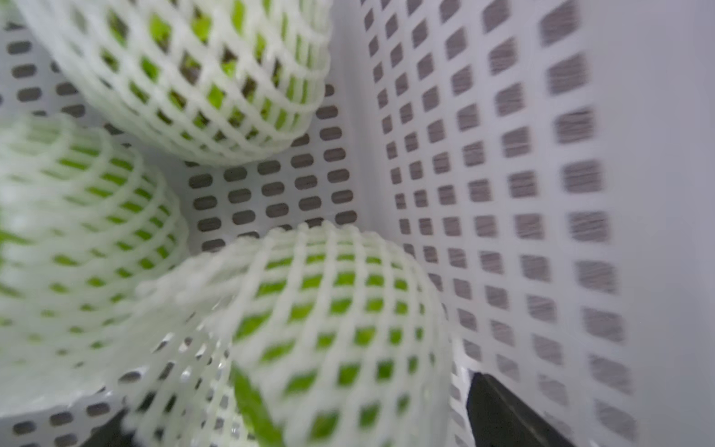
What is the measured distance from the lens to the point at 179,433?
9.5 cm

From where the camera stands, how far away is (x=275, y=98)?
83 millimetres

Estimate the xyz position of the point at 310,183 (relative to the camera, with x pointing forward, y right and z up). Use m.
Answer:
(0.145, -0.023, 0.018)

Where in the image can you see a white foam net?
(202, 56)

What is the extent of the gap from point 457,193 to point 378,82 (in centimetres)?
5.8

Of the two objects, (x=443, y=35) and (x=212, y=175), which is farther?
(x=212, y=175)

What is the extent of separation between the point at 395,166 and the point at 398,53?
0.132 feet

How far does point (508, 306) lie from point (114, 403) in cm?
16.5

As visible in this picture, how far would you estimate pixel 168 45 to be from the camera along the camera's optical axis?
6.3cm

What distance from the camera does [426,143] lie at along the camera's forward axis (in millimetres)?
111

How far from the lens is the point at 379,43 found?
0.123 m

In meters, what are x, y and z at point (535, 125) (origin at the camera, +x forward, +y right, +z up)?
(0.075, 0.041, 0.021)

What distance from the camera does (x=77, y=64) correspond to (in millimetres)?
68

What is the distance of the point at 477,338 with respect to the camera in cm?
11.0

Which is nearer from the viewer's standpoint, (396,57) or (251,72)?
(251,72)

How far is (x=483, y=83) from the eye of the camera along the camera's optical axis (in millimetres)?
84

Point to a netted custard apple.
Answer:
[335, 318]

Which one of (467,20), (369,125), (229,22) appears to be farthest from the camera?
(369,125)

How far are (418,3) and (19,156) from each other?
12.0cm
